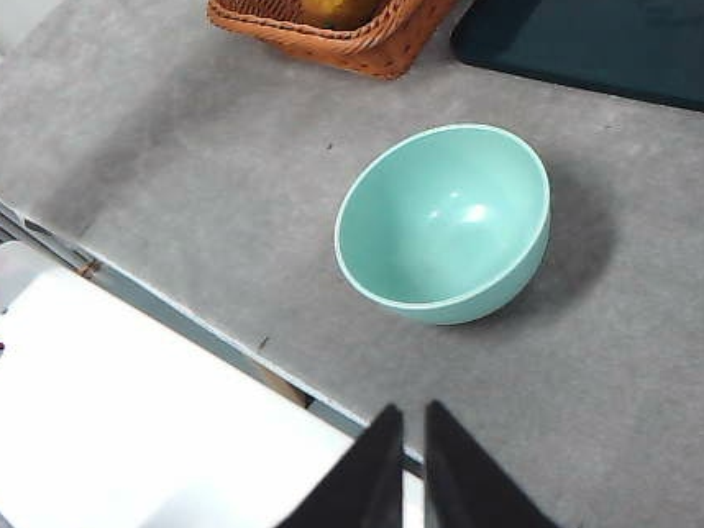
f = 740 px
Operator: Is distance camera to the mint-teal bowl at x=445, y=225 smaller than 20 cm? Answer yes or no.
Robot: no
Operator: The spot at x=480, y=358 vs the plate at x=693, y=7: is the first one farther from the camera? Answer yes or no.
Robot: no
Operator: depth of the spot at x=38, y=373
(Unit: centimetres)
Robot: Estimated at 53.5 cm.
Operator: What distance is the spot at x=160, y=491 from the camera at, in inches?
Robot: It's roughly 17.2 in from the lens.
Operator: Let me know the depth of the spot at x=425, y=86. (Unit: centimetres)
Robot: Looks like 53.1 cm.
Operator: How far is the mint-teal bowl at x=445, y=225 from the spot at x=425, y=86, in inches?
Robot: 5.2 in
